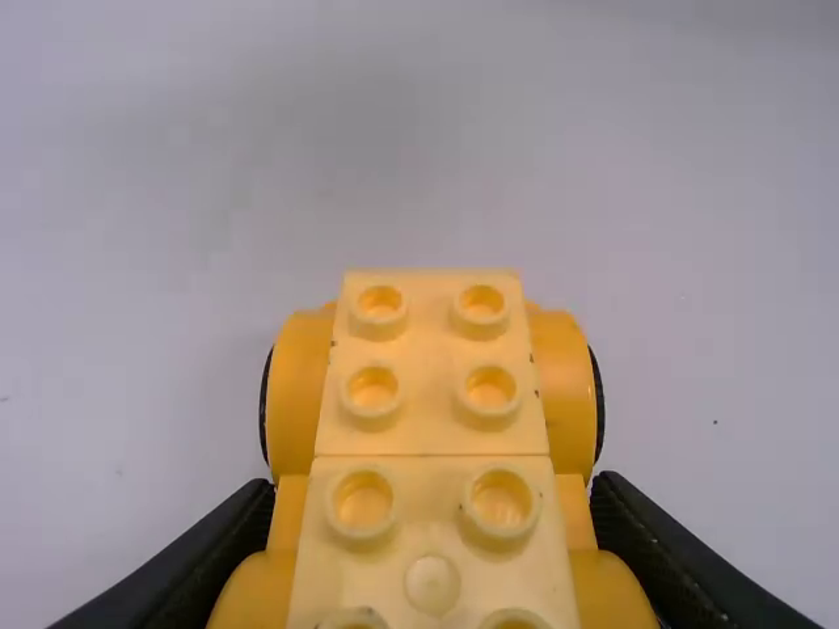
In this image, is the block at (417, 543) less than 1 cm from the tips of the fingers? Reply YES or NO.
NO
